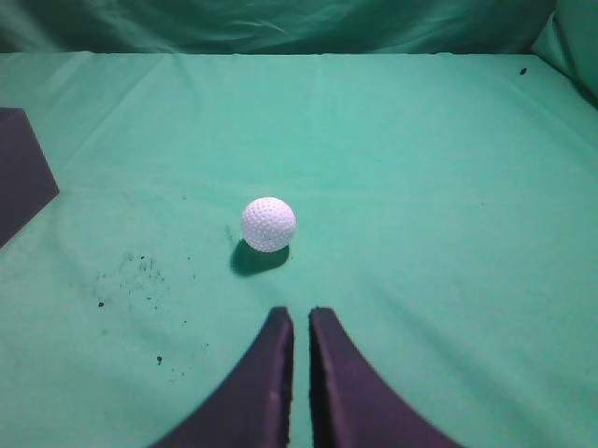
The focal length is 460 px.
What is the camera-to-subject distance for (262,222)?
0.320 metres

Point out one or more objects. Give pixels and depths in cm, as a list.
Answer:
- ball (269, 225): 31.9 cm

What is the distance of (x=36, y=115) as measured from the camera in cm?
55.6

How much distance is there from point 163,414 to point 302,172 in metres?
0.245

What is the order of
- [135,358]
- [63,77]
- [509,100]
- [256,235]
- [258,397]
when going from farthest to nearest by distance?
[63,77] → [509,100] → [256,235] → [135,358] → [258,397]

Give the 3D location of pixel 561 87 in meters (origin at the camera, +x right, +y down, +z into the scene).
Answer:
(0.312, -0.144, 0.555)

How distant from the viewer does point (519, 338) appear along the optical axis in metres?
0.275

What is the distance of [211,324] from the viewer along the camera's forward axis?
29.2 centimetres

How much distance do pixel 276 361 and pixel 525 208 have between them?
1.122ft

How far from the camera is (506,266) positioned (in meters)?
0.322

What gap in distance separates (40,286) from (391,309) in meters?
0.244

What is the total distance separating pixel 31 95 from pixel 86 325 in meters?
0.440

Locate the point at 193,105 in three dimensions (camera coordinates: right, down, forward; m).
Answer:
(-0.130, -0.124, 0.559)

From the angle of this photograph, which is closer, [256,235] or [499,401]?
[499,401]

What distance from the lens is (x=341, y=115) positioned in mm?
522

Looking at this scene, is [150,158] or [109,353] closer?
[109,353]

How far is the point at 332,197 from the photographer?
1.301ft

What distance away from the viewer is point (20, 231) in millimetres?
375
